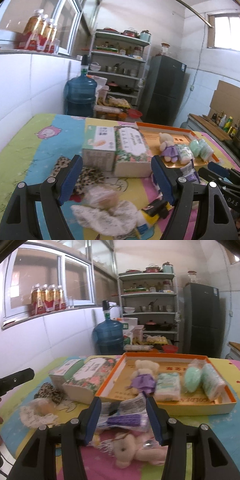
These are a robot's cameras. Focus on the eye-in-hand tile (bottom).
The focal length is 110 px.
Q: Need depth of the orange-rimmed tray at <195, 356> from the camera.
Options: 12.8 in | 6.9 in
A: 12.8 in
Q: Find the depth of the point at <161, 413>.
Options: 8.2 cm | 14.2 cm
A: 8.2 cm
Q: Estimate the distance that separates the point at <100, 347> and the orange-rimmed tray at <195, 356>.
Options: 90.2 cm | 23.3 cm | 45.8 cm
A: 90.2 cm
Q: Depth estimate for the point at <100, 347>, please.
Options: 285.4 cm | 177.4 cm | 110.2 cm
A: 110.2 cm
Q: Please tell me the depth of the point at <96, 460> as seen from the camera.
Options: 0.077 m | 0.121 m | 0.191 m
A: 0.121 m
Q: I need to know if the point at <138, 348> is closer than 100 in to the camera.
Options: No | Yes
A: Yes
